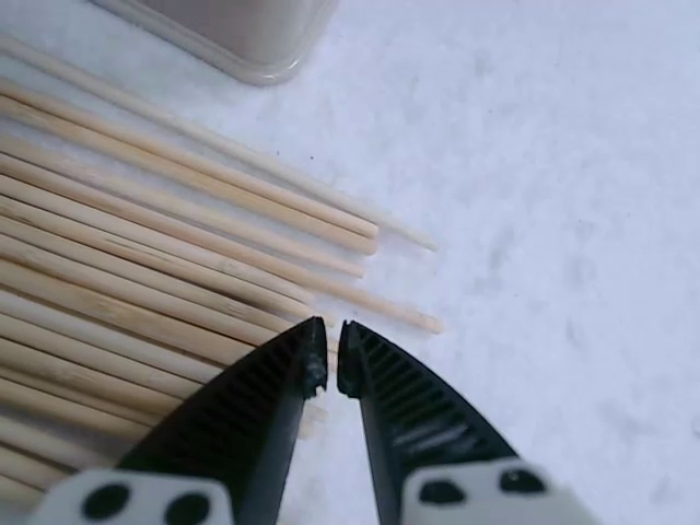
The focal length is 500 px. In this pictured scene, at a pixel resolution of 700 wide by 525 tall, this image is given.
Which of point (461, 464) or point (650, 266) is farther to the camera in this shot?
point (650, 266)

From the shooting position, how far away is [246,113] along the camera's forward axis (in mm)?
189

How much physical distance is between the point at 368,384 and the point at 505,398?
0.102 metres

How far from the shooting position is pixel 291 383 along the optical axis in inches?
4.24

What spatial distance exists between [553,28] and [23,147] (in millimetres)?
237

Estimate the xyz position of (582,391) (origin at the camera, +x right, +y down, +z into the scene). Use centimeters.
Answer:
(9.4, 5.4, 19.6)

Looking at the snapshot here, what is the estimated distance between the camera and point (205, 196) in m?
0.179

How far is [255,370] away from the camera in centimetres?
11.2

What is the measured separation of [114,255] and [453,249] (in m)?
0.124

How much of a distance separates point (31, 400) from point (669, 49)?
13.07 inches

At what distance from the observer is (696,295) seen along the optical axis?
22.9 cm

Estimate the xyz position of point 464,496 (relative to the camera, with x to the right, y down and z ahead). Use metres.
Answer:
(0.018, 0.036, 0.075)

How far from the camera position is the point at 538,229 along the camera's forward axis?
0.687ft

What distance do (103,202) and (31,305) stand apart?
0.129ft

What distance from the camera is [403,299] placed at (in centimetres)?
18.8

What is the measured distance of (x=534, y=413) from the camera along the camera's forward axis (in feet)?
0.618

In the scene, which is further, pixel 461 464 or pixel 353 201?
pixel 353 201

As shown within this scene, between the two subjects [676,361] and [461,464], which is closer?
[461,464]

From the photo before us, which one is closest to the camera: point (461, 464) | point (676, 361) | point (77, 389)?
point (461, 464)

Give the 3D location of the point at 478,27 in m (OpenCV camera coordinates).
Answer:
(0.062, -0.105, 0.231)

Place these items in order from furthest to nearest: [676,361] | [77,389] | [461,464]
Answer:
[676,361] > [77,389] > [461,464]

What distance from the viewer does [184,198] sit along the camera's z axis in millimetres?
177

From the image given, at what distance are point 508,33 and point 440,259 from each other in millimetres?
120
